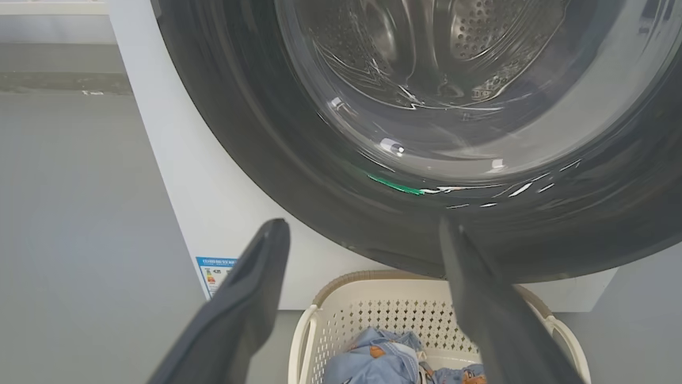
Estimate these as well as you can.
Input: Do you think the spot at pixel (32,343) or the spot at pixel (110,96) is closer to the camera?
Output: The spot at pixel (32,343)
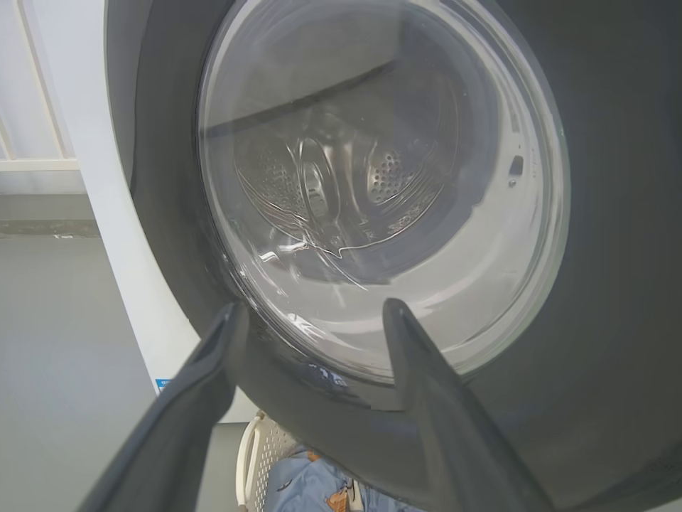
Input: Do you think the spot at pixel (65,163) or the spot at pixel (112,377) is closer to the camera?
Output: The spot at pixel (112,377)
